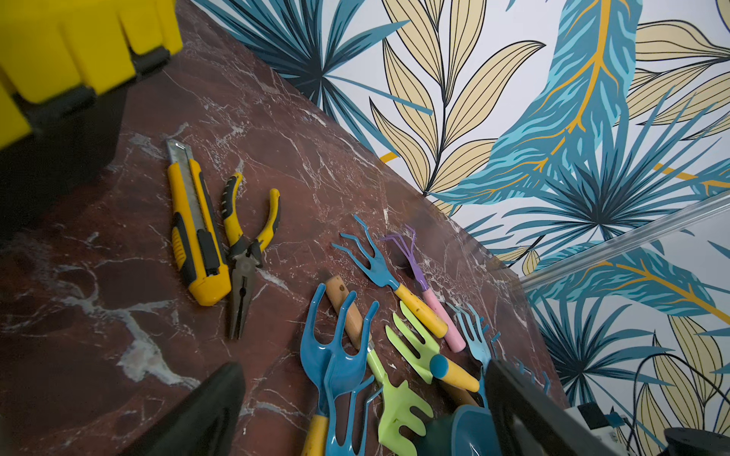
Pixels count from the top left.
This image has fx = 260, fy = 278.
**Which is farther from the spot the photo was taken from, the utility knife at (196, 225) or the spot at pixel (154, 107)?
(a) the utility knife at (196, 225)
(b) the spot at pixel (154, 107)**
(b)

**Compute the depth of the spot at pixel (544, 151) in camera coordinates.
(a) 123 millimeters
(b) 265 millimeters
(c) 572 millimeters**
(c)

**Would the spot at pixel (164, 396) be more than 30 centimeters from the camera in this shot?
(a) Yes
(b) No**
(b)

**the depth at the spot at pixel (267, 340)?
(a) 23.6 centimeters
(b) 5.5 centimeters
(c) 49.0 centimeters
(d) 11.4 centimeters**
(a)

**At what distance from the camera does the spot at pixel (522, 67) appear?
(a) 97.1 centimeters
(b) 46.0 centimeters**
(b)

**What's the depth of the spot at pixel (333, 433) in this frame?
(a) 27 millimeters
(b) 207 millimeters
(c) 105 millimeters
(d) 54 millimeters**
(b)

